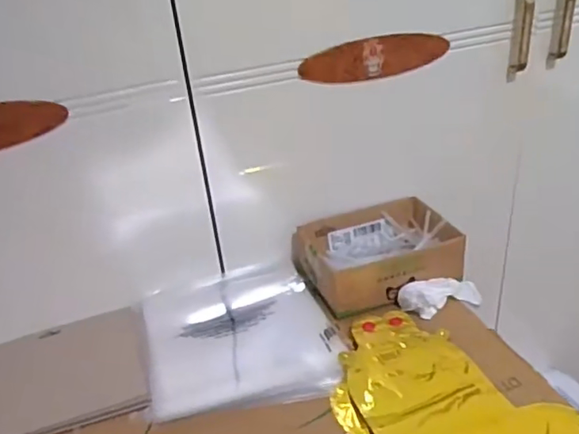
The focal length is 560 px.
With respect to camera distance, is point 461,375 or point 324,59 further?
point 324,59

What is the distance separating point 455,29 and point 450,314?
1.193 feet

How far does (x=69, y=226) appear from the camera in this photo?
71.8 centimetres

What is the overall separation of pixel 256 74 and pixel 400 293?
320 mm

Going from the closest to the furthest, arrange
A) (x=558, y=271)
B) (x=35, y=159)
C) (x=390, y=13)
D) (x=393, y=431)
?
1. (x=393, y=431)
2. (x=35, y=159)
3. (x=390, y=13)
4. (x=558, y=271)

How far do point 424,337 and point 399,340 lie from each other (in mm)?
28

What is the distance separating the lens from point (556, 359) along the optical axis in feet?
3.835

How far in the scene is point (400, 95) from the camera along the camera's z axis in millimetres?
948

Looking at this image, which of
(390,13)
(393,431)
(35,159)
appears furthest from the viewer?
(390,13)

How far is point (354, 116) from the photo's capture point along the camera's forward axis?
921mm

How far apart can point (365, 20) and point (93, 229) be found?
0.441 meters

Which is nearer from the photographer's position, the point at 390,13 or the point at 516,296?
the point at 390,13

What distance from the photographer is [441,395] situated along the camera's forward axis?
0.559 metres

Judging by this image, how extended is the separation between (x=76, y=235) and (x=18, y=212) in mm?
76

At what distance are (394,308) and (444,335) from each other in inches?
2.94

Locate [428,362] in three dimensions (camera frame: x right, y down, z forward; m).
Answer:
(0.148, 0.156, 0.598)

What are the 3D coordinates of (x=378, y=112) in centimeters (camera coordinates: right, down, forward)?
(14.9, -17.6, 93.7)

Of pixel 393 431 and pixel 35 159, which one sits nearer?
pixel 393 431

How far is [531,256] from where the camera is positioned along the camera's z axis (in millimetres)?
1138

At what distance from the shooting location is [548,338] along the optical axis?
117.4 centimetres

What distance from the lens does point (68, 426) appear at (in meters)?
0.578

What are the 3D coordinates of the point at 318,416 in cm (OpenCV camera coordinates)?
(2.9, 20.1, 56.3)

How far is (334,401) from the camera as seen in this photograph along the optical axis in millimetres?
568
